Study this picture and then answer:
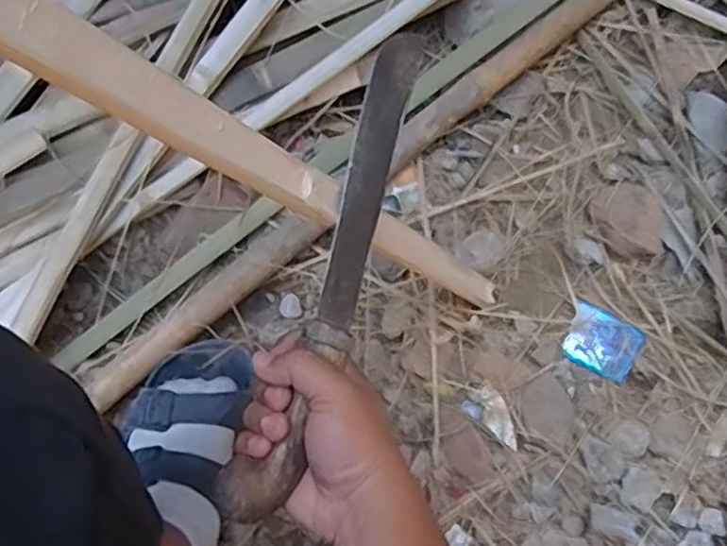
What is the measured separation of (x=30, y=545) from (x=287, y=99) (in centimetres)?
51.4

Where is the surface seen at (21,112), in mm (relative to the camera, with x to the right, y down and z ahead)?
(-366, -171, 731)

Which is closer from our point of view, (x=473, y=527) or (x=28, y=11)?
(x=28, y=11)

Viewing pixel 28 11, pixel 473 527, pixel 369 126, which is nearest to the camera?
pixel 28 11

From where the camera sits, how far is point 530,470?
2.193ft

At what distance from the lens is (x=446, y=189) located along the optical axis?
0.744 meters

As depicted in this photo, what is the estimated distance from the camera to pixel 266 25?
72.0 cm

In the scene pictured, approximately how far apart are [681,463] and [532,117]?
39.2 centimetres

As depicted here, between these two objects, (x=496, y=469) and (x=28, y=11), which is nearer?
(x=28, y=11)

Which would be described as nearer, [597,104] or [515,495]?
[515,495]

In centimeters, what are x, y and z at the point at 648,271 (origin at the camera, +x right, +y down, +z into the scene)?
(30.5, -0.2, 73.1)

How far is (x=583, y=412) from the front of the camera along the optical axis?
0.689m

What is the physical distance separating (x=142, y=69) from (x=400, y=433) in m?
0.479

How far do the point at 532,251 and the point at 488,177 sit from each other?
95 mm

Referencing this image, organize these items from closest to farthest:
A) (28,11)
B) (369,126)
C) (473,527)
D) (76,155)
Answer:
1. (28,11)
2. (369,126)
3. (473,527)
4. (76,155)

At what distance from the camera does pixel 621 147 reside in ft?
2.472

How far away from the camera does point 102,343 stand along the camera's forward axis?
0.724m

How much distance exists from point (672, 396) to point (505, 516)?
0.205m

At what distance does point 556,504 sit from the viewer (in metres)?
0.662

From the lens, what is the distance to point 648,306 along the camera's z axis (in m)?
0.712

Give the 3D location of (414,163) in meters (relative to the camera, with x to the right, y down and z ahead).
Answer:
(0.055, -0.119, 0.746)

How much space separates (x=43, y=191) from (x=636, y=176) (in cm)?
63.2

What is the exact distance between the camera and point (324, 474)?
388mm
